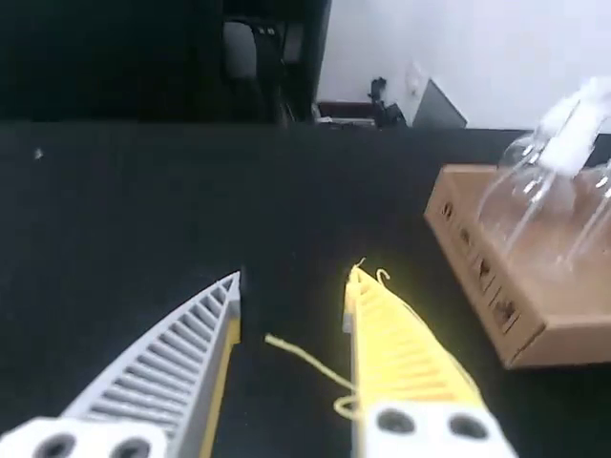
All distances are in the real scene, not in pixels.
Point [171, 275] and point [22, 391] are 11.7cm apart.
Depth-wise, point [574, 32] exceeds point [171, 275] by 68.1cm.
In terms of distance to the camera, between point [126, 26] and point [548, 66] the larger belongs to point [548, 66].
